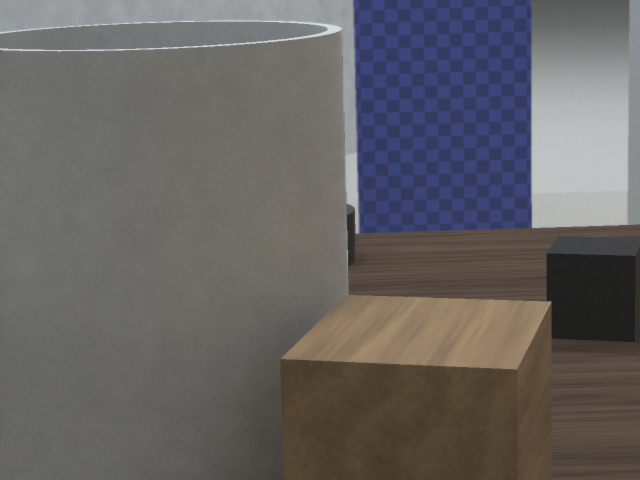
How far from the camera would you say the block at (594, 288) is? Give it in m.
0.477 m.

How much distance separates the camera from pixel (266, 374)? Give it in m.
0.335 m.

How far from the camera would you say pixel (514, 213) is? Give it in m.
3.263 m.

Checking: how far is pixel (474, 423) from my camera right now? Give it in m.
0.284 m.

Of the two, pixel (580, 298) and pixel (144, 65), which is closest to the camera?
Pixel (144, 65).

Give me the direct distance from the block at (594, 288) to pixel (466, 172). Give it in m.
2.780 m.

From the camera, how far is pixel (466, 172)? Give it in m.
3.244 m.

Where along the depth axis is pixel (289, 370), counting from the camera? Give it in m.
0.291 m.

